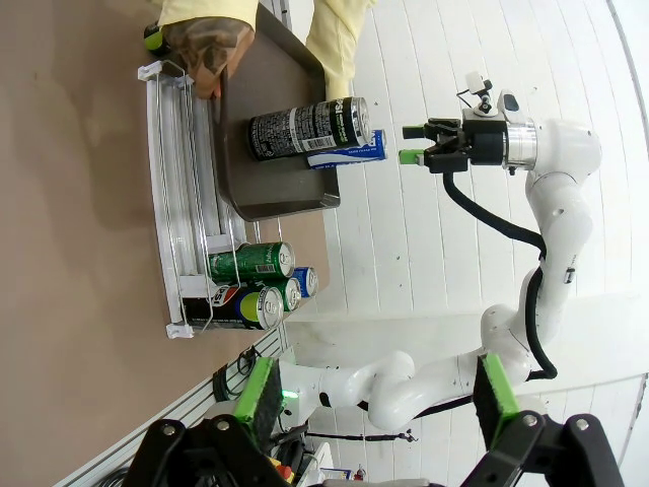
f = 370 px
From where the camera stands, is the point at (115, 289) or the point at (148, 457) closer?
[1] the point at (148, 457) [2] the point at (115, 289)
[1]
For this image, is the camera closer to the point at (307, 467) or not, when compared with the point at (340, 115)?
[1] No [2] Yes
[1]
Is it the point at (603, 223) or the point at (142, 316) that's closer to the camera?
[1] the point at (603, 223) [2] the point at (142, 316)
[2]
